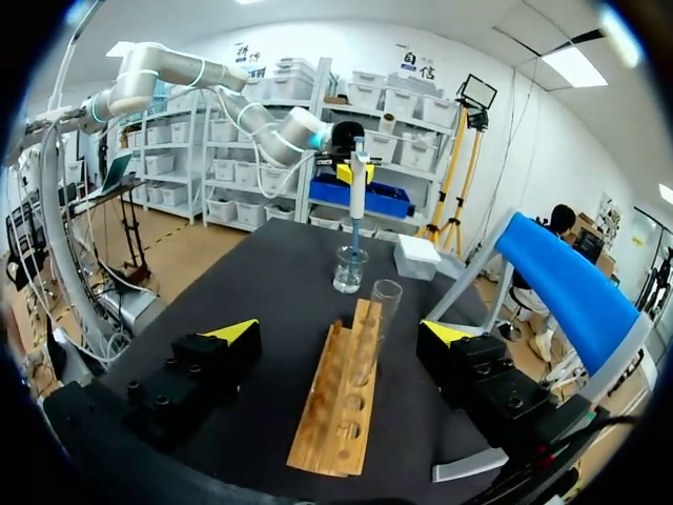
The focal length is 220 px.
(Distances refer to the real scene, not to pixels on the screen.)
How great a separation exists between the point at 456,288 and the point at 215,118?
114.01 inches

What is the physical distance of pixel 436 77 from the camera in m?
1.662

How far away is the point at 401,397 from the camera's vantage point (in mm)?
256

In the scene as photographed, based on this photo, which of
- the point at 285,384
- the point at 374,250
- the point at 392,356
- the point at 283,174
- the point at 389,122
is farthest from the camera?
the point at 283,174

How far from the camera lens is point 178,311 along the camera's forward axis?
1.025 ft

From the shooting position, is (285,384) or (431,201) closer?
(285,384)

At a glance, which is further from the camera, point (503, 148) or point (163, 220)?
point (163, 220)

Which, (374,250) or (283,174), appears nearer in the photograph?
(374,250)

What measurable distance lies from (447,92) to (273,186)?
202.3 cm

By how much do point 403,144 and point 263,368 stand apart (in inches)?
68.27

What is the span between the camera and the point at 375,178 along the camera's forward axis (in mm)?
2269

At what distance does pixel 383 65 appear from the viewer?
5.618 ft

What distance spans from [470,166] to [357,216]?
1.796 metres

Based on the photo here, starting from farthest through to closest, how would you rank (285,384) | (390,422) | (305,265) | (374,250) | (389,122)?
(389,122), (374,250), (305,265), (285,384), (390,422)

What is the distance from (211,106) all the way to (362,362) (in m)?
2.517

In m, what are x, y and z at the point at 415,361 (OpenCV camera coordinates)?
(0.125, 0.193, 0.320)

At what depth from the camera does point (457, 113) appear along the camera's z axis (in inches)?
55.19

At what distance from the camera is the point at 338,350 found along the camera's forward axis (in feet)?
1.007

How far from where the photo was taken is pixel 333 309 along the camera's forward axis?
0.413 m

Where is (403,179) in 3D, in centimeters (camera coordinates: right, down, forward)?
(66.3, -70.6, 222.2)

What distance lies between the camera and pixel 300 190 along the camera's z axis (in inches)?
74.62

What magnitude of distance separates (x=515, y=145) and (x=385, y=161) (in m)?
1.740

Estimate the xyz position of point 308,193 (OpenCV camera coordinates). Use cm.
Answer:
(-28.0, -46.0, 188.8)
